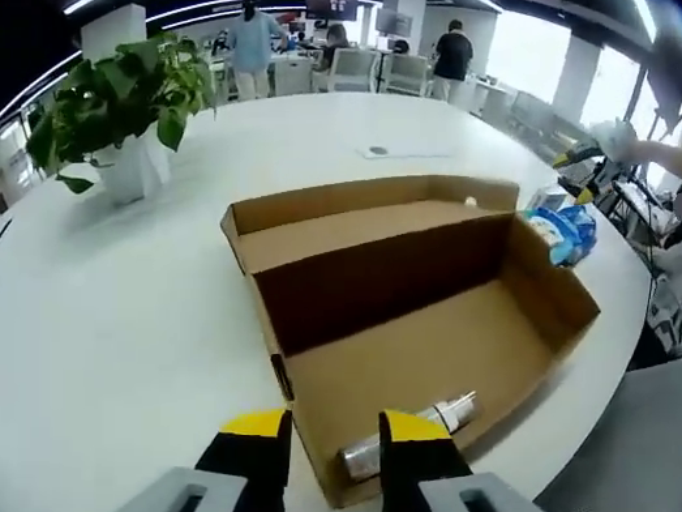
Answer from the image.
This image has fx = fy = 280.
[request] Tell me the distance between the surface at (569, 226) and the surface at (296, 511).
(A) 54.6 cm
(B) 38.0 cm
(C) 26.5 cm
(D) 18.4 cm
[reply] A
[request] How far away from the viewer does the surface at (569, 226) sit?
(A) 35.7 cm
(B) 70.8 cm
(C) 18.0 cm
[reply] A
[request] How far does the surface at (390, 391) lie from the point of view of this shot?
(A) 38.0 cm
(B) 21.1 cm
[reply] B
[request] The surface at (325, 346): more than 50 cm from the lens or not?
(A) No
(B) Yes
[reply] A
